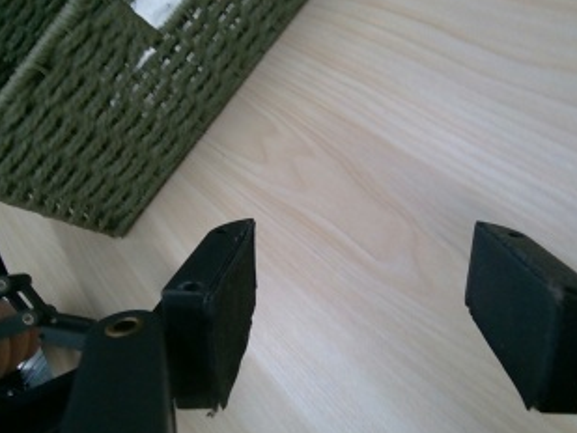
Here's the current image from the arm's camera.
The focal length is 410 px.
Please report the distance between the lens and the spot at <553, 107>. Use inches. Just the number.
7.8
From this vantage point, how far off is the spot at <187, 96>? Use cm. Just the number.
30.4
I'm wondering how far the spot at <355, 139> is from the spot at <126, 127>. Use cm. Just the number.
16.0
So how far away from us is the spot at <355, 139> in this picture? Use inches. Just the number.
10.1
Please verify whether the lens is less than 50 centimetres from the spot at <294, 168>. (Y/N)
Y
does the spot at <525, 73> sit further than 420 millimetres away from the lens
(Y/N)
N
